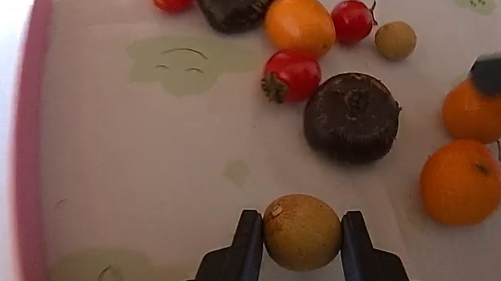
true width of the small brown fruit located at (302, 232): 2.3 cm
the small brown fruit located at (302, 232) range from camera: 10.2 cm
